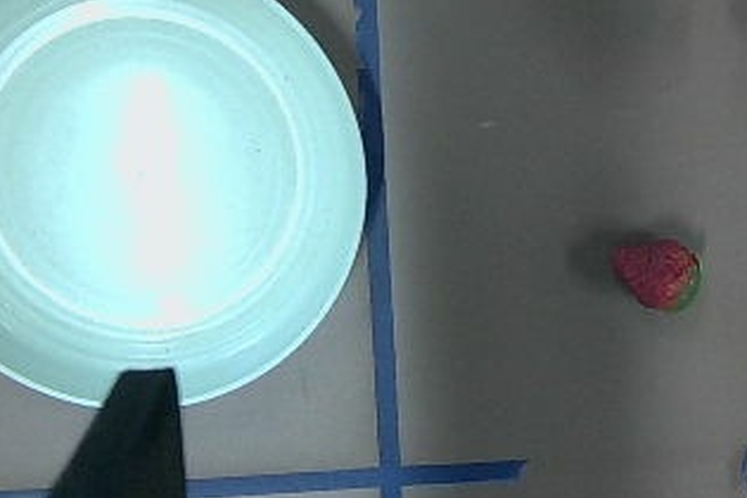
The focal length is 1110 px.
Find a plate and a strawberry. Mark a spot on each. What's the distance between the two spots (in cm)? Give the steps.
Plate: at (124, 157), depth ≈ 47.6 cm
Strawberry: at (662, 269), depth ≈ 47.5 cm
Offset across the image ≈ 23.5 cm
Depth offset = 47.6 − 47.5 = 0.1 cm
Distance = √(offset across the image² + depth offset²) = √(23.5² + 0.1²) = 23.5 cm
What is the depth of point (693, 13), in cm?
47.8
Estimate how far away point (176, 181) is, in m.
0.48
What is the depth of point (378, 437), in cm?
51.1
